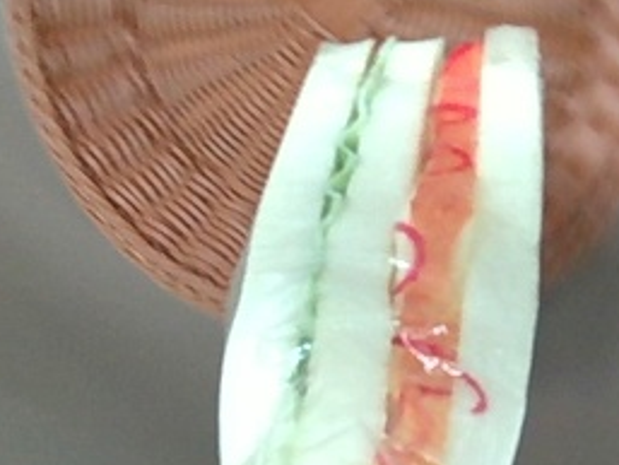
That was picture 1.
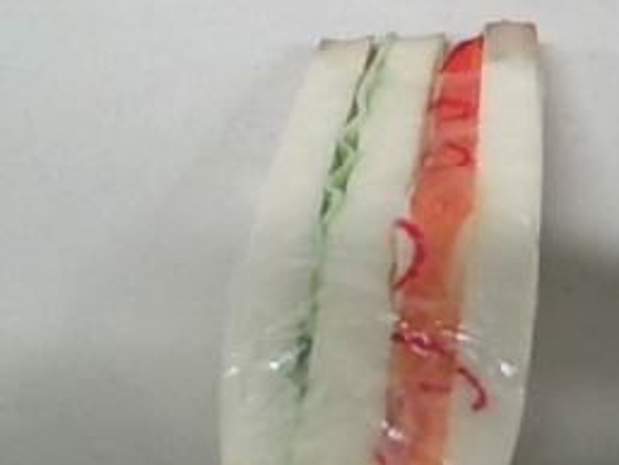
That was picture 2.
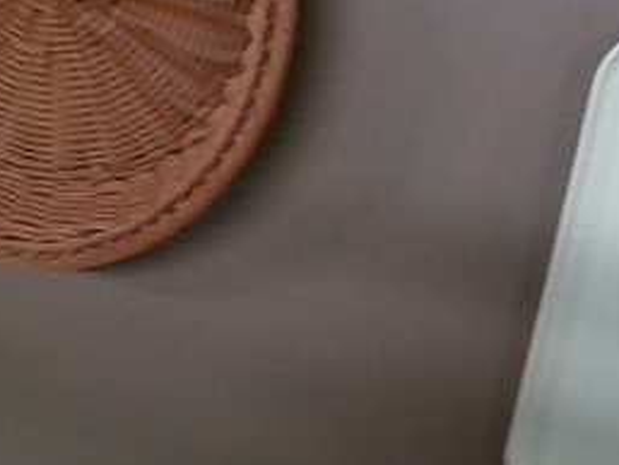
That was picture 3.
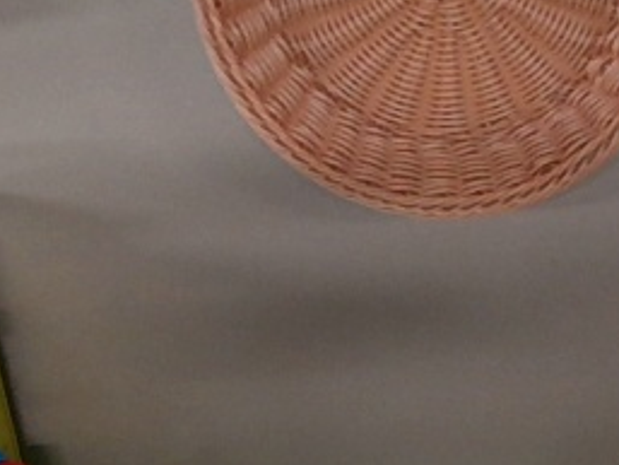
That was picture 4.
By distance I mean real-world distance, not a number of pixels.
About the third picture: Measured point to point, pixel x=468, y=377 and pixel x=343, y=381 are seven centimetres apart.
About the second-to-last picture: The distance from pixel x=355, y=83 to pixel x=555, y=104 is ten centimetres.
